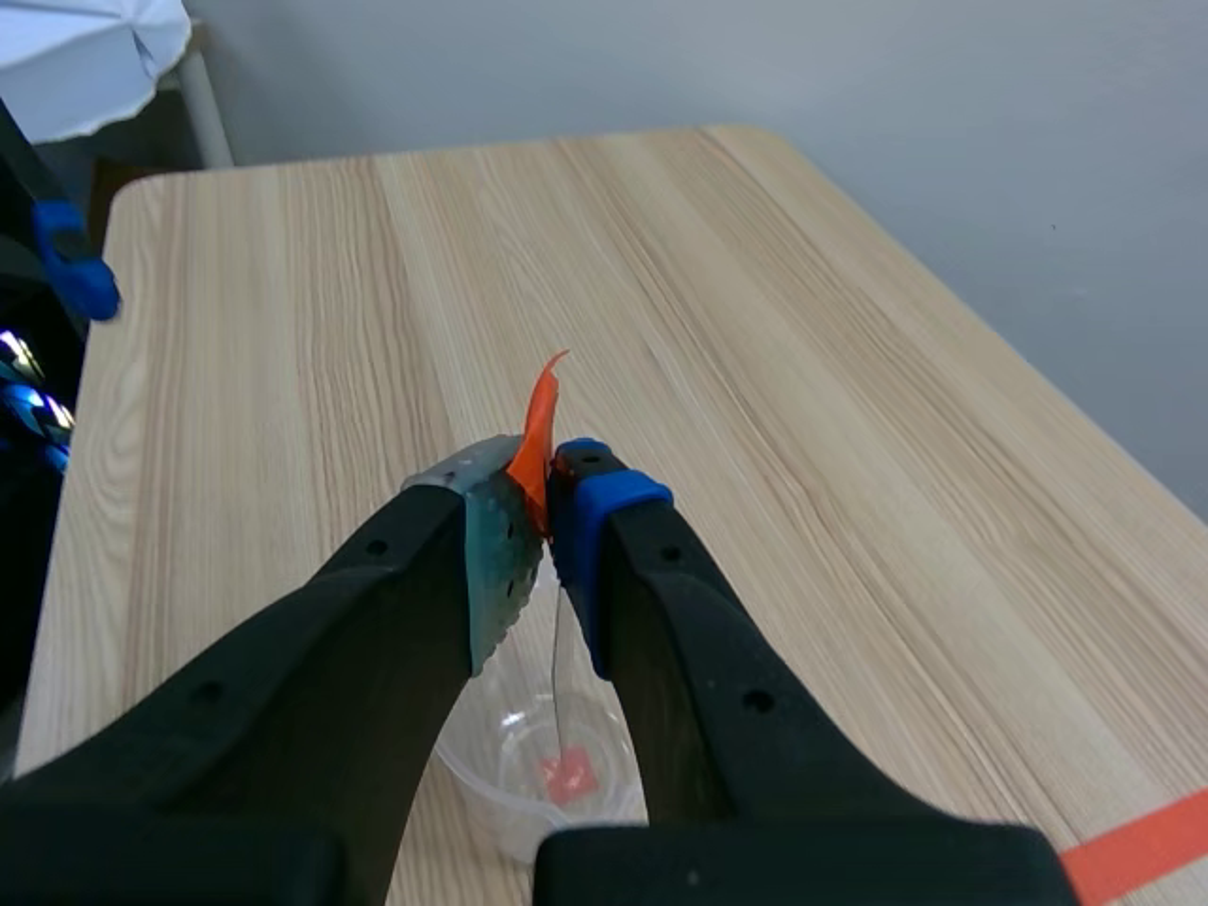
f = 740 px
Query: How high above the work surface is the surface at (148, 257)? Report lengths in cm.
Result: 0.0 centimetres
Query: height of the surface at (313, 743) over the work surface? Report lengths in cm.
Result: 24.4 centimetres
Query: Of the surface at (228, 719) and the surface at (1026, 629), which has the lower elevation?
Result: The surface at (1026, 629)
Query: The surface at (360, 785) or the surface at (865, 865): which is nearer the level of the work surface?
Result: The surface at (360, 785)
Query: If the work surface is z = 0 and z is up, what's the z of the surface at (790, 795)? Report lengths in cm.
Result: 25.8 centimetres
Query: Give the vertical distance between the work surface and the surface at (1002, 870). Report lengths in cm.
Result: 26.9 centimetres
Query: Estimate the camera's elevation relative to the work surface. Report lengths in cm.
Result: 31.6 centimetres
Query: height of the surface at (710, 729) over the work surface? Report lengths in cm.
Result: 25.4 centimetres
